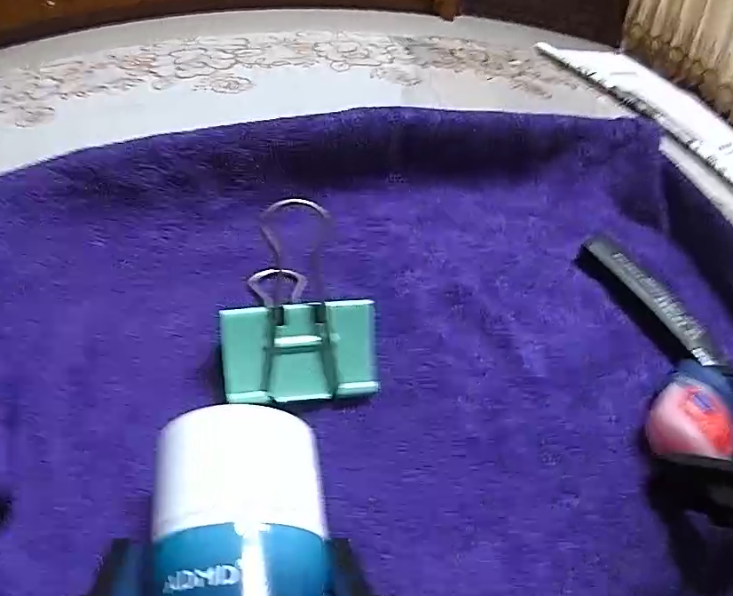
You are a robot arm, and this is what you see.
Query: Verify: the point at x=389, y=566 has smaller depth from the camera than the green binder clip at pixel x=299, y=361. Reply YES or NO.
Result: YES.
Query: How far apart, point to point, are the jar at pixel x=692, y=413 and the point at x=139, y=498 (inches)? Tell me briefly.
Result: Just about 6.6in.
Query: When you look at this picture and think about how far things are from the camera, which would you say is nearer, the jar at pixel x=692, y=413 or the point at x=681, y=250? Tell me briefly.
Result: The jar at pixel x=692, y=413.
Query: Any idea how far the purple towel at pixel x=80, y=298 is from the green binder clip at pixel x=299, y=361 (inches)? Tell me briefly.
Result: About 3.0in.
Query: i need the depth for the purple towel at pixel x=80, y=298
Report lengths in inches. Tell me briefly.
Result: Estimated at 6.2in.
